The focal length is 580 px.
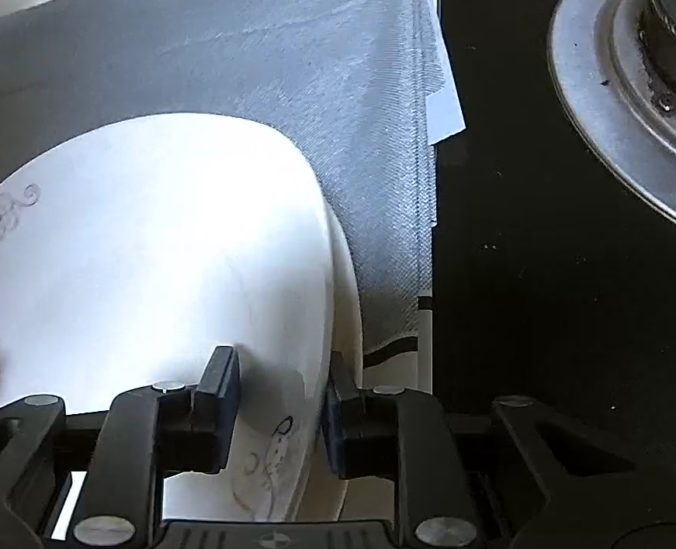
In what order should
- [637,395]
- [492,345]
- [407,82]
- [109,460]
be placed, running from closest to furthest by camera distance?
[109,460] → [637,395] → [492,345] → [407,82]

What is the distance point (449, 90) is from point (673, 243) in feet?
0.361

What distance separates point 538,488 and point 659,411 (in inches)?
4.29

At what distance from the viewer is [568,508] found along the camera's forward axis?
6.3cm

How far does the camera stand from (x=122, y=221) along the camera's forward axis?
0.192m

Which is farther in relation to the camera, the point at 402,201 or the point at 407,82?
the point at 407,82

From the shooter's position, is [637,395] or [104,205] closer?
[637,395]

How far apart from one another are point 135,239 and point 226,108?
0.103 metres

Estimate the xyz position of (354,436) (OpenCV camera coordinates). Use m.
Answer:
(0.003, 0.027, 0.095)

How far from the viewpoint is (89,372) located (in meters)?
0.179

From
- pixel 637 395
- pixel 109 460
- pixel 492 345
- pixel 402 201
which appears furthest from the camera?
pixel 402 201

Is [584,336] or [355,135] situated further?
[355,135]

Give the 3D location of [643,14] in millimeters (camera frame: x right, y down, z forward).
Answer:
(137, -110, 211)

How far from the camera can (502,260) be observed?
19.0 centimetres

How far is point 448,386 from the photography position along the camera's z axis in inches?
6.86

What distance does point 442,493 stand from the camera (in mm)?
69

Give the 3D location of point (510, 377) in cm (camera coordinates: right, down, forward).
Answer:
(5.3, 3.2, 17.1)

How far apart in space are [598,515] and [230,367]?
8.4 cm

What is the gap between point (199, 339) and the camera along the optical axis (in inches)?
6.63

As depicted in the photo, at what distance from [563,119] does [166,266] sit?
0.515 ft

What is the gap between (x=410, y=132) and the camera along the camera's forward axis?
0.224 m

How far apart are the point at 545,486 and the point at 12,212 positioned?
0.683ft

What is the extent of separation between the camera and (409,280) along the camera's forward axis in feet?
0.637
